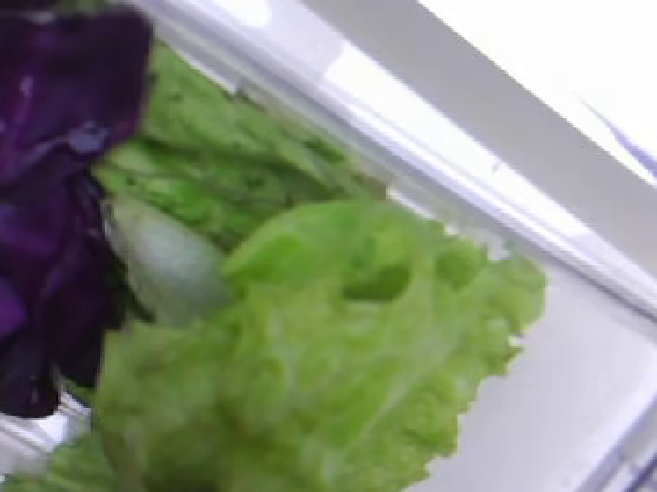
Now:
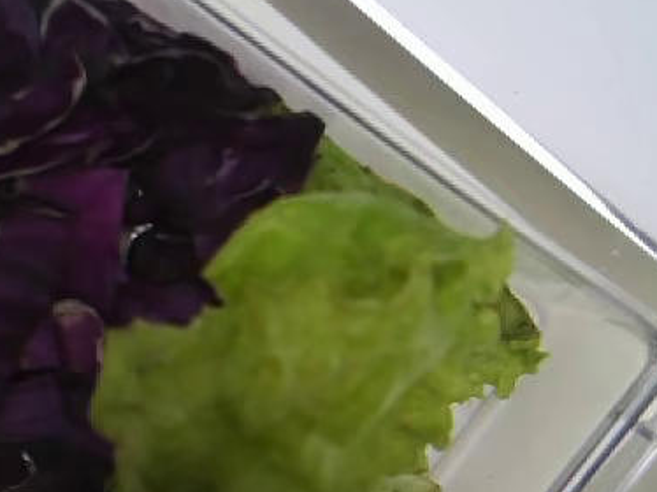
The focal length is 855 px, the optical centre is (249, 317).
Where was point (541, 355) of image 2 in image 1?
[513, 351]
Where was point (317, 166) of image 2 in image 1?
[153, 92]
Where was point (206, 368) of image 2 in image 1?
moved
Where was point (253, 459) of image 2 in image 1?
moved
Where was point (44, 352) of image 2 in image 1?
out of view
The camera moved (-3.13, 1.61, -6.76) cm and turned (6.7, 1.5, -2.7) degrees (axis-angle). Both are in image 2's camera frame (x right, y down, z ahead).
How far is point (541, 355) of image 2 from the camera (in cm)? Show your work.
Same point in image 1: (513, 351)
Lens distortion: small
With the camera's turn undone = (513, 351) rotated by (-6.7, -1.5, 2.7) degrees = (487, 463)
Disparity in y = 463 - 355 = 108 px
Pixels from centre = 463 - 317 = 146 px
Depth = (focal length * move down - pixels from centre * move ahead) / disparity = (855 * 1.61 - 146 * (-6.76)) / 108 = (1376.55 - (-986.96)) / 108 = 2363.51 / 108 = 21.9 cm
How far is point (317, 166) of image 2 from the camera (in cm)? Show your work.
Same point in image 1: (153, 92)
Lens distortion: small
With the camera's turn undone = (153, 92) rotated by (-6.7, -1.5, 2.7) degrees = (141, 191)
Disparity in x = 141 - 317 = -176 px
Pixels from centre = 141 - 249 = -108 px
Depth = (focal length * move right - pixels from centre * move ahead) / disparity = (855 * (-3.13) - (-108) * (-6.76)) / (-176) = (-2676.15 - 730.08) / (-176) = -3406.23 / (-176) = 19.4 cm
